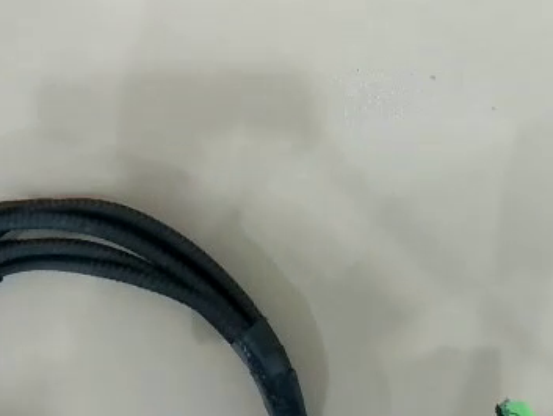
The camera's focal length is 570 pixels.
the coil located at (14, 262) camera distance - 15.4 cm
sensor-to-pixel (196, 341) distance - 17.0 cm
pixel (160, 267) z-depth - 15.4 cm
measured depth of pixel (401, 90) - 15.6 cm
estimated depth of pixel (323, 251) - 16.5 cm
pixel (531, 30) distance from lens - 15.2 cm
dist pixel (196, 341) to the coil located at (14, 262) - 6.0 cm
